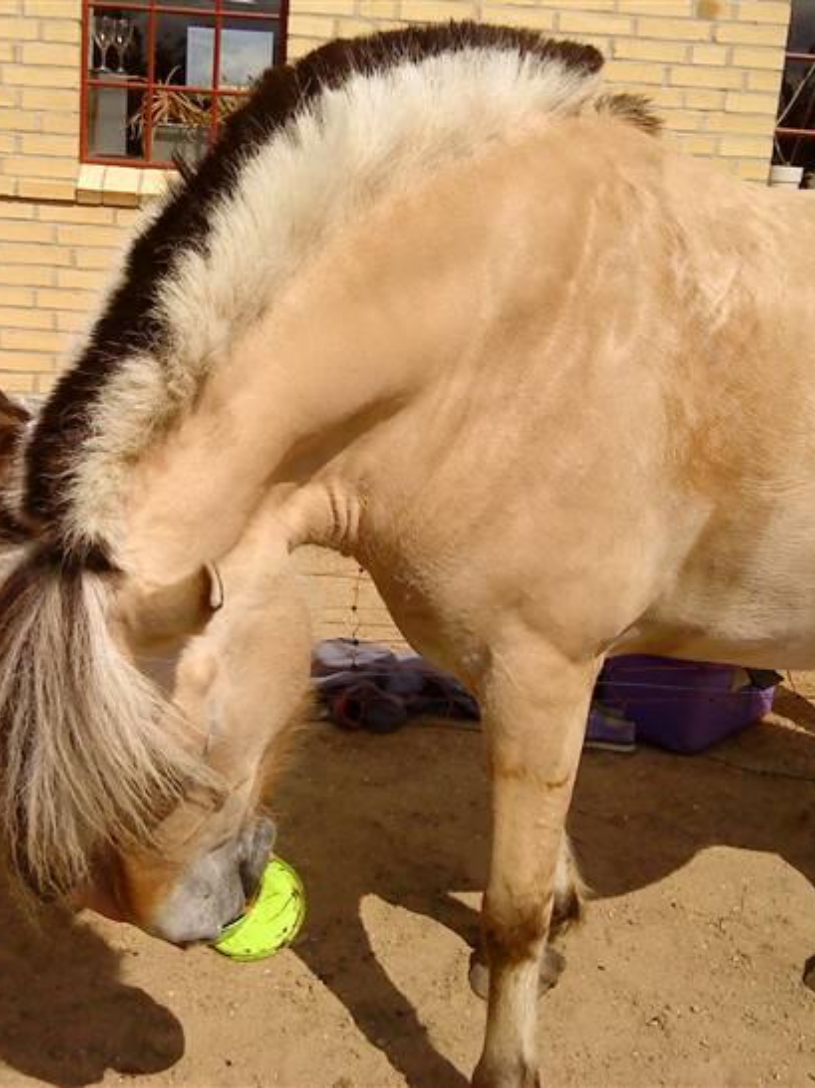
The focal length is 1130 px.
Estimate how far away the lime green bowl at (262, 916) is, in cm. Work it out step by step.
Edges: (290, 864), (229, 959)
True size ≈ 29.5 cm
Size in pixels = √((290 - 229)² + (959 - 864)²) = 113 px
Distance from the camera = focal length · true size / size in pixels = 1130 · 29.5 / 113 = 295.0 cm
